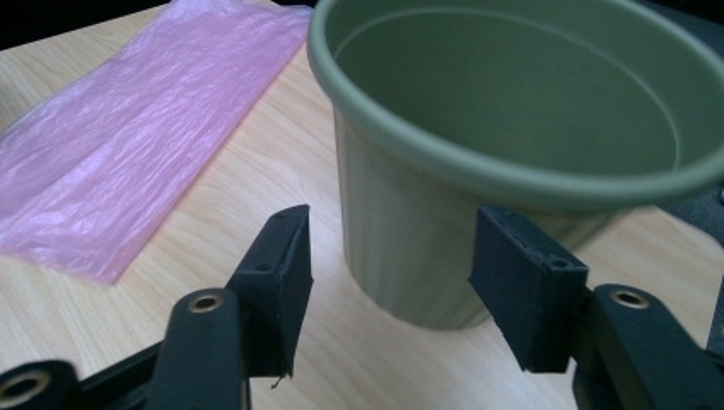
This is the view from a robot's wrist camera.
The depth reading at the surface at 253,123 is 0.431m.
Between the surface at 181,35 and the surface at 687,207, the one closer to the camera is the surface at 181,35.
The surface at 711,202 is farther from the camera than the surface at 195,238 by 1.005m.
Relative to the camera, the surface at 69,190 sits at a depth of 0.350m.
